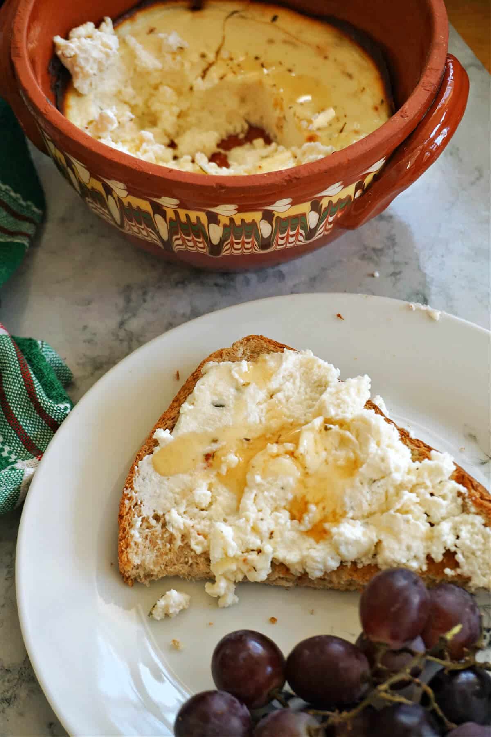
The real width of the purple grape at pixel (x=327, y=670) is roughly 0.8 inches.
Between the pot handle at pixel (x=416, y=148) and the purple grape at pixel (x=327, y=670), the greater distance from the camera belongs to the pot handle.
